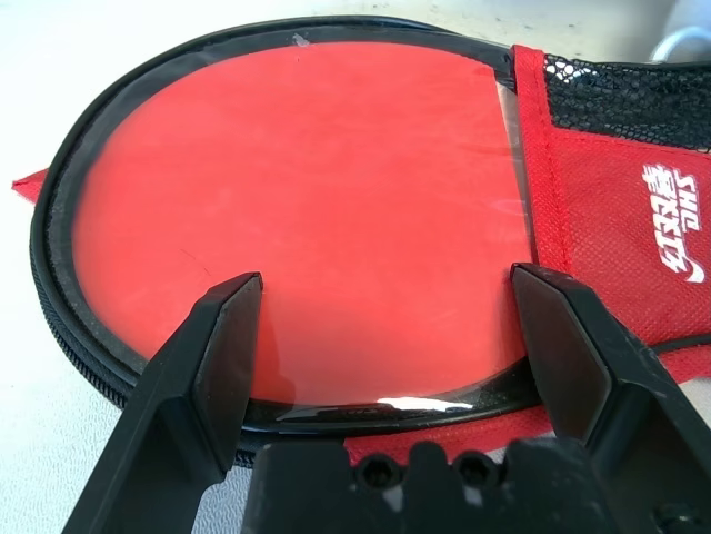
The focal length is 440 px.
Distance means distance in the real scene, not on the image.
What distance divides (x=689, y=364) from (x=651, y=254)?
0.112 ft

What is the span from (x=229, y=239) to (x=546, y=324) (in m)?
0.10

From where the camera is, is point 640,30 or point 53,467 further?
point 640,30

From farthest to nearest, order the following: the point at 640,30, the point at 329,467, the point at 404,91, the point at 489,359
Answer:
the point at 640,30
the point at 404,91
the point at 489,359
the point at 329,467

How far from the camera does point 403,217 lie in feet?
0.47

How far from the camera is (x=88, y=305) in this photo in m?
0.13

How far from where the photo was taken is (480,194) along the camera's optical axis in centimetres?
14.9

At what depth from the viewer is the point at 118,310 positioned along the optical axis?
0.13m

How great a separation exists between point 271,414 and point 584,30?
0.26m

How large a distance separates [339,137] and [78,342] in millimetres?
109

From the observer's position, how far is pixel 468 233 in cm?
14.1

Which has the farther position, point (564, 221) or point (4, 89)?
point (4, 89)

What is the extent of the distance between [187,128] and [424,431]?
140mm

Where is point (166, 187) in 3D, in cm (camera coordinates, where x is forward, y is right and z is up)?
(15.4, -6.7, 2.9)

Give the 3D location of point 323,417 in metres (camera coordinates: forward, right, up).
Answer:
(0.110, -0.008, -0.037)

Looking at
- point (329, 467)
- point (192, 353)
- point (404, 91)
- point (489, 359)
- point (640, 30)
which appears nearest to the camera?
point (329, 467)

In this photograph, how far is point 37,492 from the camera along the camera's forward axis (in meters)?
0.12

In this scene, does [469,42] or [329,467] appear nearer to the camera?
[329,467]

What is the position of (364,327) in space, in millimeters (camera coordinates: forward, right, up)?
(124, 2, -16)

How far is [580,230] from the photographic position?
0.14 meters

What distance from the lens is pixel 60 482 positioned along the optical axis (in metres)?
0.12

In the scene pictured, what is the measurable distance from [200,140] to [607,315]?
0.15m

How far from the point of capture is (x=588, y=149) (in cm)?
15.4
